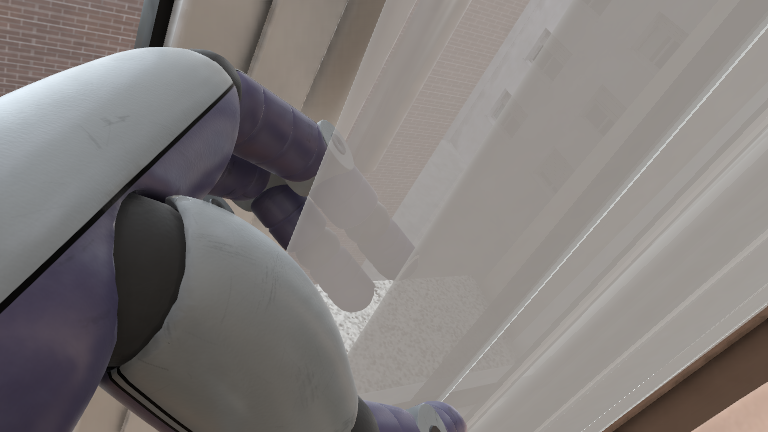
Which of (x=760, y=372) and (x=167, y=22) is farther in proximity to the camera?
(x=760, y=372)

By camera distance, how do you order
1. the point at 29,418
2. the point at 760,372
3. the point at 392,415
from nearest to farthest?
the point at 29,418 < the point at 392,415 < the point at 760,372

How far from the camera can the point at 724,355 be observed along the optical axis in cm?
128.1

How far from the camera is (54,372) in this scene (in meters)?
0.061

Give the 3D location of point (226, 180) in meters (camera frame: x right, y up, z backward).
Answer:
(-0.045, 0.010, -0.168)

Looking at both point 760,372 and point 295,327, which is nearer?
point 295,327

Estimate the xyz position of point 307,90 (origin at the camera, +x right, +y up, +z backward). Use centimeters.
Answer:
(-3.8, 6.2, -29.2)

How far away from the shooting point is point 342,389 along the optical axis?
0.099 m

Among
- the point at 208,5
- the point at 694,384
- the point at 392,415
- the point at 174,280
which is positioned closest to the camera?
the point at 174,280

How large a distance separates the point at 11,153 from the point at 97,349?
0.025 m

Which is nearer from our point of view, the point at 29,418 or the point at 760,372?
the point at 29,418

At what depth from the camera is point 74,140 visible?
0.077m

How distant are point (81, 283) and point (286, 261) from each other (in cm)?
3.3

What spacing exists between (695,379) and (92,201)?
150.3 centimetres

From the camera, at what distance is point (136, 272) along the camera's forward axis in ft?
0.249

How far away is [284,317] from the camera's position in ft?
0.287

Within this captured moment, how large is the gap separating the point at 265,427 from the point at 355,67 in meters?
0.242

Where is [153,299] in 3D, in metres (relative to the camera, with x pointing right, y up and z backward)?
(-0.030, -0.011, -0.077)

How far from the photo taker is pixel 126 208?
0.080 m

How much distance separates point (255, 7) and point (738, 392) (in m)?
1.367

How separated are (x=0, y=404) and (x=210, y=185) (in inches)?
2.48

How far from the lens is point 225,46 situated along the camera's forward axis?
266 millimetres

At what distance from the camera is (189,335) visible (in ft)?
0.259
